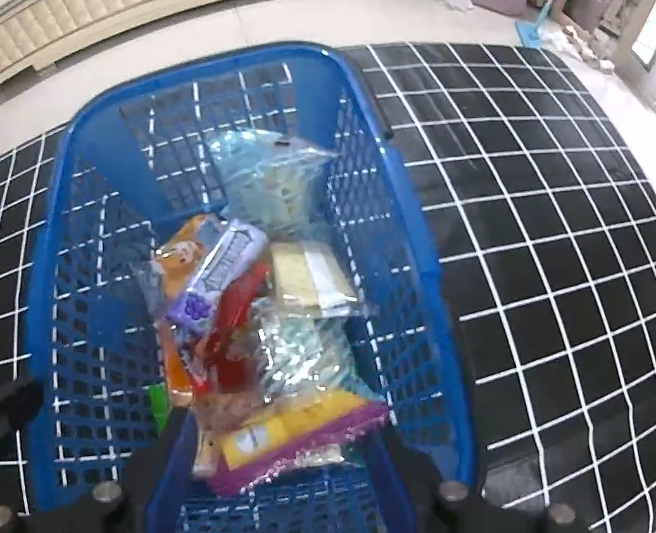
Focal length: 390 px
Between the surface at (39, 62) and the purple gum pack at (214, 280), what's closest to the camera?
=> the purple gum pack at (214, 280)
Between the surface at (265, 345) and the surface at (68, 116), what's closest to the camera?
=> the surface at (265, 345)
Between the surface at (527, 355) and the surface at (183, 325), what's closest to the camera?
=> the surface at (183, 325)
